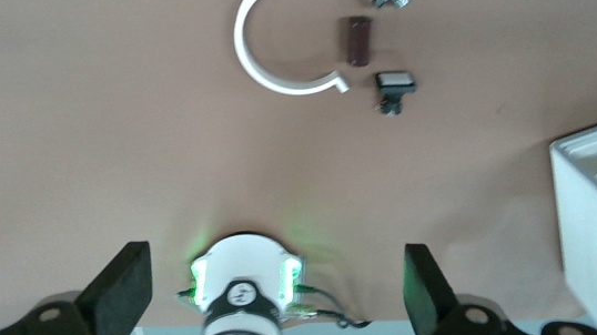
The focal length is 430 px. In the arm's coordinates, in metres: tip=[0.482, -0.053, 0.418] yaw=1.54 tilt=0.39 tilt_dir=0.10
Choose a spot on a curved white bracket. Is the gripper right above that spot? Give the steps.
Curved white bracket: at (270, 81)
Going straight down, the gripper lands at: (275, 1)
Error right in the picture: about -0.013 m
Error up in the picture: about -0.105 m
Picture right, in the arm's axes = (cos(yaw), sin(yaw)) = (cos(1.54), sin(1.54)) = (0.031, 1.000)
Picture up, in the arm's axes = (-sin(yaw), cos(yaw)) = (-1.000, 0.031)
Move = error right * picture right + error up * picture up = -0.013 * (0.031, 1.000) + (-0.105) * (-1.000, 0.031) = (0.105, -0.016) m
Goal = tip + move = (0.482, -0.053) + (0.105, -0.016) = (0.587, -0.069) m
Distance to move = sqrt(0.105^2 + (-0.016)^2) = 0.106 m
Lined up (within 0.02 m)? 0.106 >= 0.02, so no
